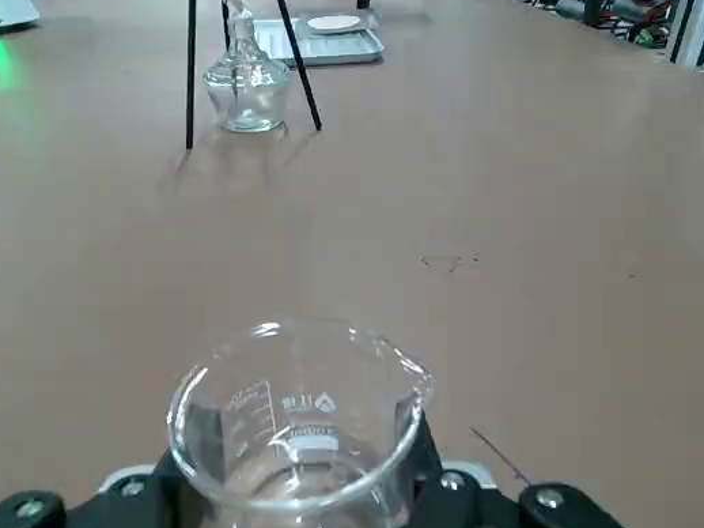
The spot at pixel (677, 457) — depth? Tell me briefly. It's 7.7 in away.
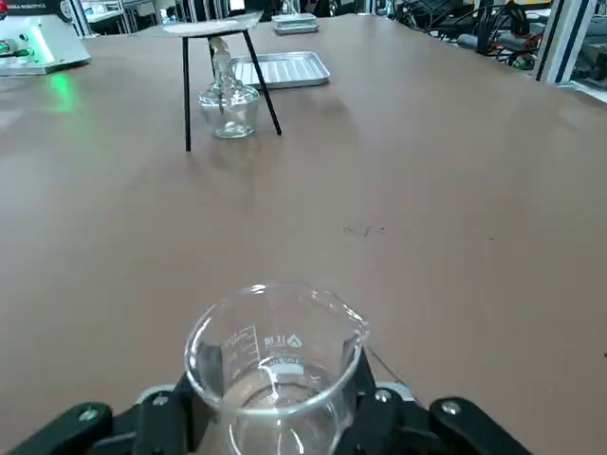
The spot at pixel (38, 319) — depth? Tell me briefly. It's 9.2 in away.
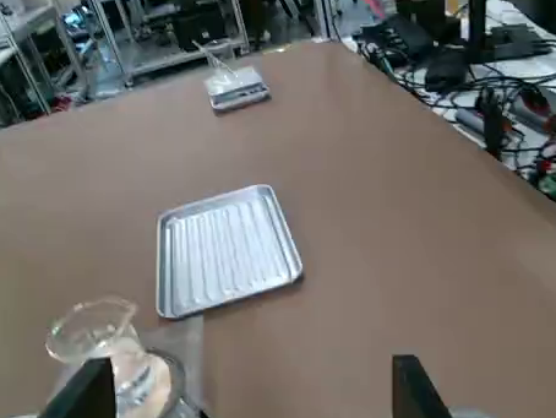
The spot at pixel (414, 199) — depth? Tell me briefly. It's 28.2 in away.
